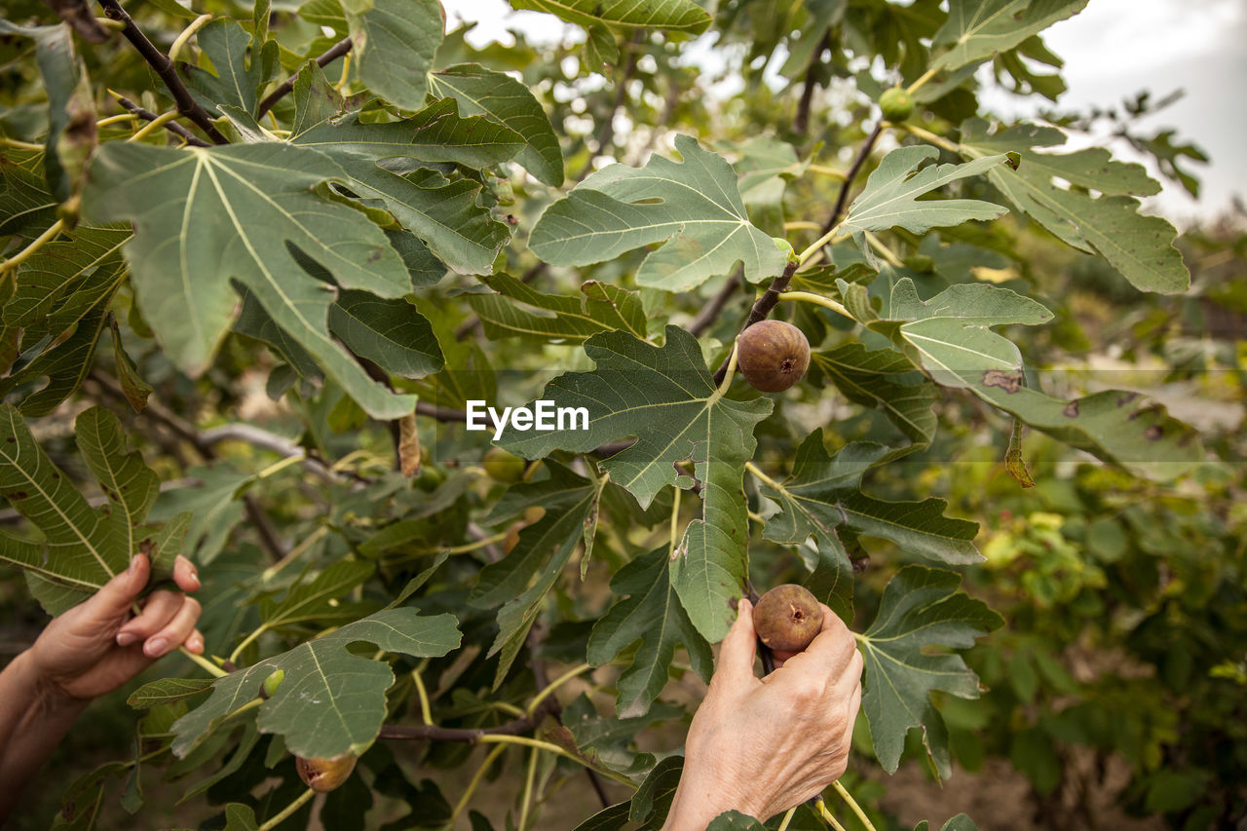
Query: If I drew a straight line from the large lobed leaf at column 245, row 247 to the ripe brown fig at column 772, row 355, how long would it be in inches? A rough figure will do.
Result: 12
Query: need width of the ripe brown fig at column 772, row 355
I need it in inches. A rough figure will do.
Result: 2
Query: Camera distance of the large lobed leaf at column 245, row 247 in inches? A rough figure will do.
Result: 17
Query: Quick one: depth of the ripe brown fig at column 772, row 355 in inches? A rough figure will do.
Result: 20
